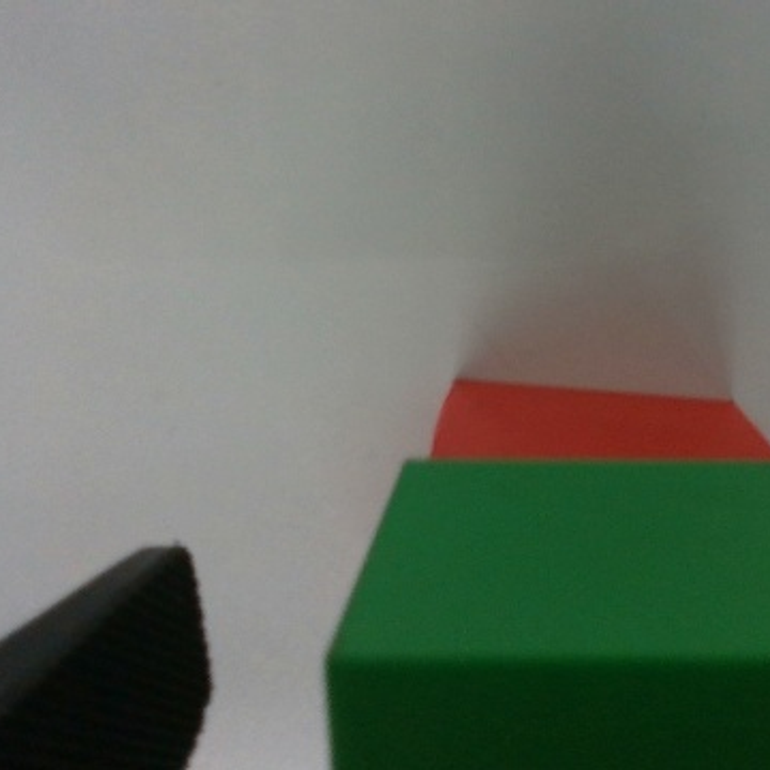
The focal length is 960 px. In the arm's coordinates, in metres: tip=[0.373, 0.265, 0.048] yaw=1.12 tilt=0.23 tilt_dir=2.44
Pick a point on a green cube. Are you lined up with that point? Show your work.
Green cube: pixel (651, 621)
Where the gripper would land: (554, 533)
Offset right in the picture ≈ 0.002 m
Offset up in the picture ≈ 0.017 m (as if seen from straight overhead; perspective puts the point's pixel below the landing spot)
Picture right, in the arm's axes = (cos(yaw), sin(yaw)) = (cos(1.12), sin(1.12)) = (0.436, 0.900)
Picture up, in the arm's axes = (-sin(yaw), cos(yaw)) = (-0.900, 0.436)
Move = offset right · picture right + offset up · picture up = 0.002 · (0.436, 0.900) + 0.017 · (-0.900, 0.436) = (-0.014, 0.009) m
Target = tip + move = (0.373, 0.265) + (-0.014, 0.009) = (0.359, 0.274) m
Distance to move = √((-0.014)² + 0.009²) = 0.017 m
Lined up (within 0.02 m)? 0.017 < 0.02, so yes
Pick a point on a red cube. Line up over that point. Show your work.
Red cube: pixel (602, 420)
Where the gripper would land: (554, 533)
Offset right in the picture ≈ 0.007 m
Offset up in the picture ≈ 0.022 m
Picture right, in the arm's axes = (cos(yaw), sin(yaw)) = (cos(1.12), sin(1.12)) = (0.436, 0.900)
Picture up, in the arm's axes = (-sin(yaw), cos(yaw)) = (-0.900, 0.436)
Move = offset right · picture right + offset up · picture up = 0.007 · (0.436, 0.900) + 0.022 · (-0.900, 0.436) = (-0.017, 0.016) m
Target = tip + move = (0.373, 0.265) + (-0.017, 0.016) = (0.356, 0.281) m
Distance to move = √((-0.017)² + 0.016²) = 0.023 m
Already lined up (within 0.02 m)? 0.023 ≥ 0.02, so no
